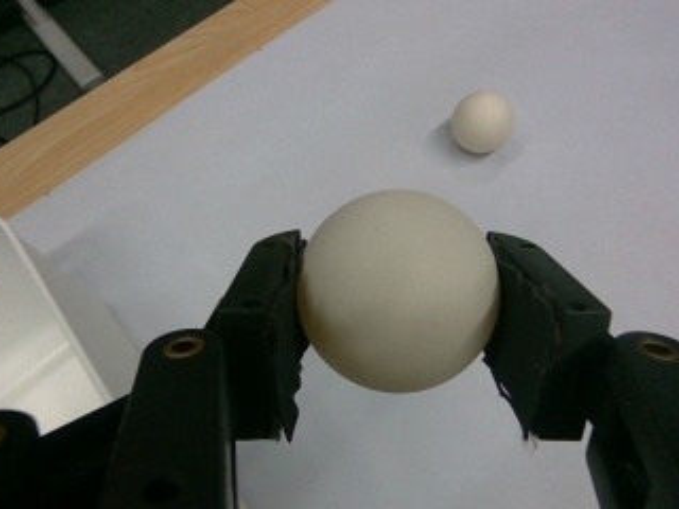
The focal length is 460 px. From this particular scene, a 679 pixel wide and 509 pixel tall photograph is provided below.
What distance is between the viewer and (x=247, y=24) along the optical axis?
0.433 meters

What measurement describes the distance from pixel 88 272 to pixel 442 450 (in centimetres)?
24.5

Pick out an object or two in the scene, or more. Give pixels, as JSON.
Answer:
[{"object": "round cream-white ball", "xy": [399, 289]}]

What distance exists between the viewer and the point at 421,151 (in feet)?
1.057

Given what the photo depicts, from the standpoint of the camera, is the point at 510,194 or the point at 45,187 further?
the point at 45,187

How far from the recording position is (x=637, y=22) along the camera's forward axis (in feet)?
1.176

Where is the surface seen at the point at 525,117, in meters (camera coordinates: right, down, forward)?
(0.133, -0.098, 0.327)

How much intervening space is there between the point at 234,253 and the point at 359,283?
0.228 meters

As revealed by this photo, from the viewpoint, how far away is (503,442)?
0.770 ft

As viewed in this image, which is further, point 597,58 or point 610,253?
point 597,58

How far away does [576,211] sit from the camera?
0.290 meters

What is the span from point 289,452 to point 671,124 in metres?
0.330

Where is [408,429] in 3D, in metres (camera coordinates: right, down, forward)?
(0.036, 0.092, 0.242)

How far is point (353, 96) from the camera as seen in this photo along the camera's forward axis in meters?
0.351

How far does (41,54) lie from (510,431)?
1.669 m

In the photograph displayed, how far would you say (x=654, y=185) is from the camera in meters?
0.293

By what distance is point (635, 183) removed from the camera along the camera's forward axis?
29.4 cm

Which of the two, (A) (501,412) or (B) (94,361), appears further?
(A) (501,412)
